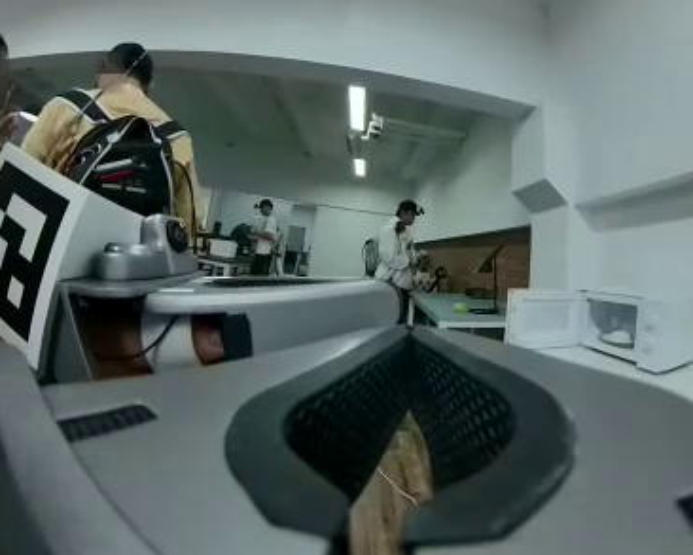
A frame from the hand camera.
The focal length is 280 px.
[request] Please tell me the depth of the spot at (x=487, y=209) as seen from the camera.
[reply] The spot at (x=487, y=209) is at a depth of 103.0 in.
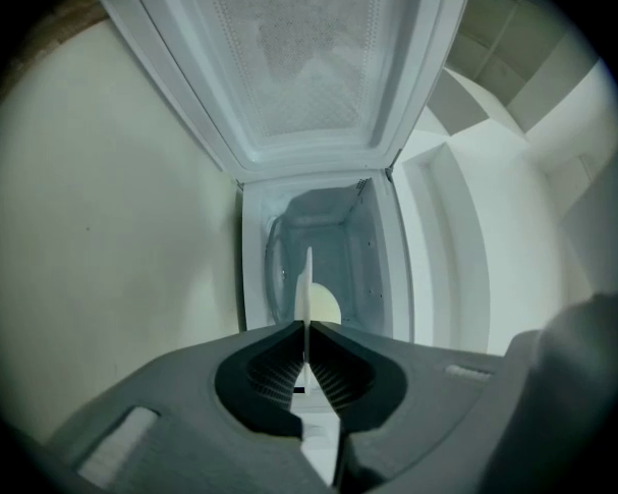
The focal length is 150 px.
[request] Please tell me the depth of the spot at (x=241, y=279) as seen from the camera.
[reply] The spot at (x=241, y=279) is at a depth of 9.3 in.
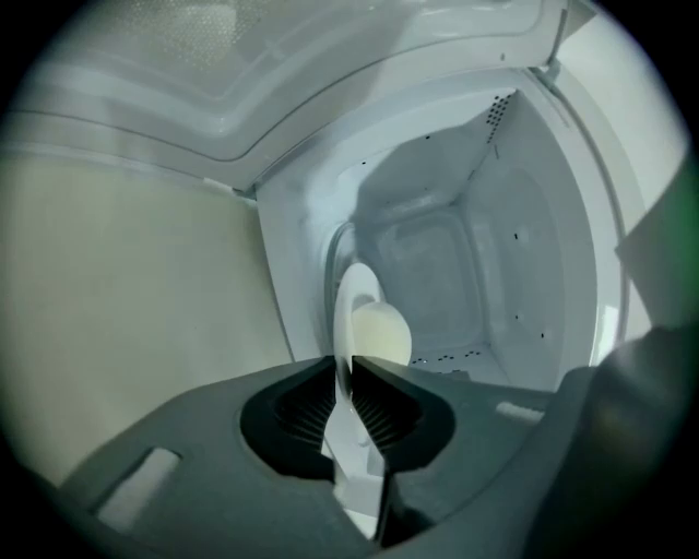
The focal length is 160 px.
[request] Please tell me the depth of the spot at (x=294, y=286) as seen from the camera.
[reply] The spot at (x=294, y=286) is at a depth of 4.5 in.
